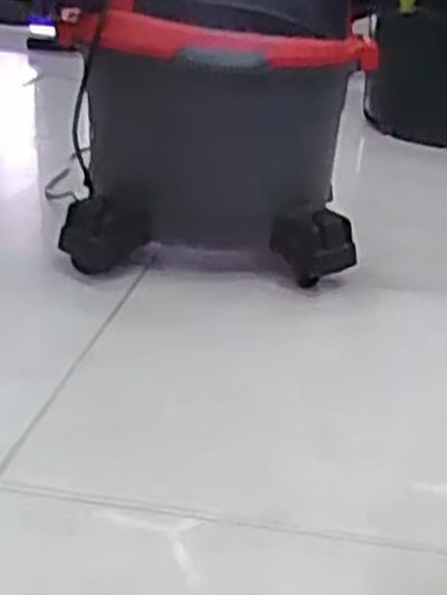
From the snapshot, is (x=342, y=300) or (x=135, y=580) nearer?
(x=135, y=580)

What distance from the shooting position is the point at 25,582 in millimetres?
714

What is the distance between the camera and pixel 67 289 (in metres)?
1.271

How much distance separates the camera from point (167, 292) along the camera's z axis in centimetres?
129.1

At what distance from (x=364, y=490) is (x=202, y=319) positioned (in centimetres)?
38.6

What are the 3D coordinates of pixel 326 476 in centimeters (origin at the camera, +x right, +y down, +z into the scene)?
(10.3, 17.9, 92.5)

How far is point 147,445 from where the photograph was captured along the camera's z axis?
94.4 centimetres

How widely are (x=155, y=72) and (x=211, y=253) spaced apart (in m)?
0.267

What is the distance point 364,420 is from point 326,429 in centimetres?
5.5

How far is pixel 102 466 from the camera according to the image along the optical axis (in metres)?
0.892

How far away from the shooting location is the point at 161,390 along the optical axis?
1.033 metres

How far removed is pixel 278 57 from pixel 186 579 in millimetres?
691

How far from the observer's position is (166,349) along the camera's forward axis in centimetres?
110.3

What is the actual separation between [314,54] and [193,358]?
0.429 metres

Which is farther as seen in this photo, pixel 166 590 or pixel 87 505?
pixel 87 505

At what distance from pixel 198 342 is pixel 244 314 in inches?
4.66

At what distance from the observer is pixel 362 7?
1.323m

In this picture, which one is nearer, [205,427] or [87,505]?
[87,505]

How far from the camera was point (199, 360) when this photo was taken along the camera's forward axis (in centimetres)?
110.1

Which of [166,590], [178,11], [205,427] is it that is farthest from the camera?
[178,11]

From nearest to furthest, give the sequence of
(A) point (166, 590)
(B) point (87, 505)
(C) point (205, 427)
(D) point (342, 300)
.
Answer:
(A) point (166, 590) < (B) point (87, 505) < (C) point (205, 427) < (D) point (342, 300)

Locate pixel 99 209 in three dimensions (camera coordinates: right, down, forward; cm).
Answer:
(-16.4, -11.5, 128.2)

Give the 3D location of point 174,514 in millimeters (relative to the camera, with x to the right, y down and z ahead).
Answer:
(-43, 191, 820)
